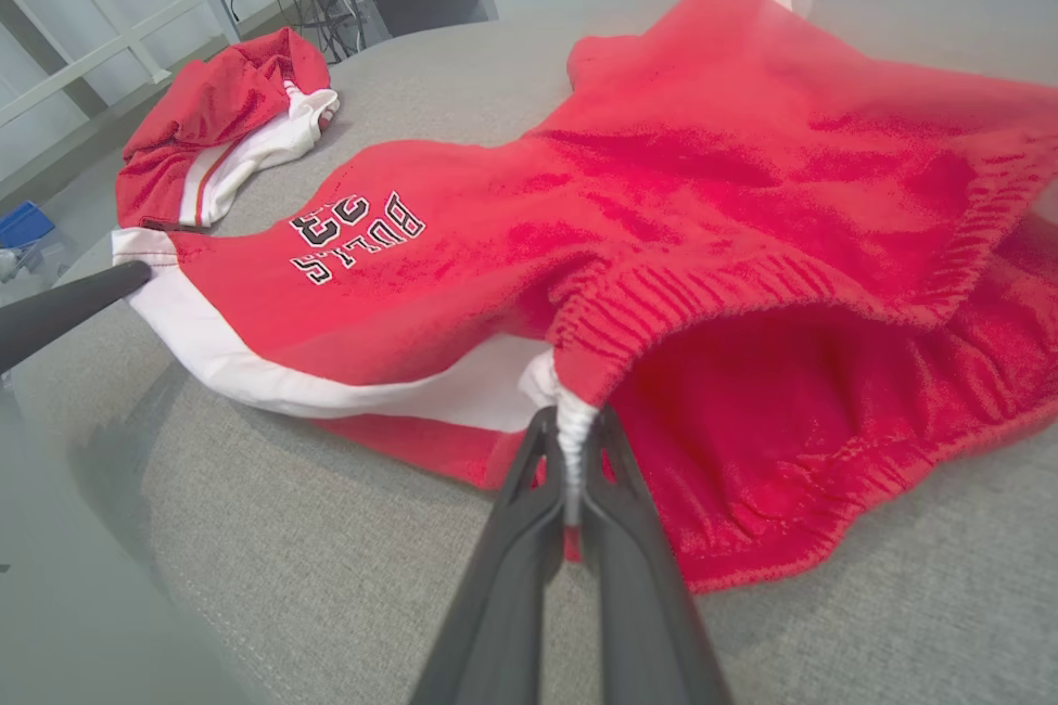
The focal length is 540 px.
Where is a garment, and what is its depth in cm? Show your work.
Location: (241, 115)
Endpoints: (117, 207), (319, 53)
Size in the image = √((319 − 117)² + (207 − 53)²) = 254 px
True size ≈ 17.5 cm
Depth = focal length × true size / size in the image = 540 × 17.5 / 254 = 37.2 cm
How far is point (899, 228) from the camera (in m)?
0.150
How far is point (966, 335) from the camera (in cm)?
14.2
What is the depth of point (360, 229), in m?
0.242
